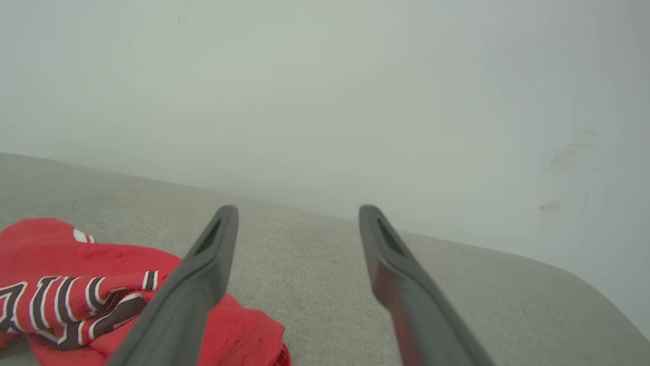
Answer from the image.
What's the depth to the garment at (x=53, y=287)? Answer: 17.8 cm.
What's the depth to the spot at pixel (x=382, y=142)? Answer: 60.6 cm.
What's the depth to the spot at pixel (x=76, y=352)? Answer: 17.3 cm.
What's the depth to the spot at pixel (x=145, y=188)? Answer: 44.8 cm.
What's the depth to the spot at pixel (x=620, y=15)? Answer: 49.2 cm.
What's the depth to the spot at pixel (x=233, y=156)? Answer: 65.2 cm.
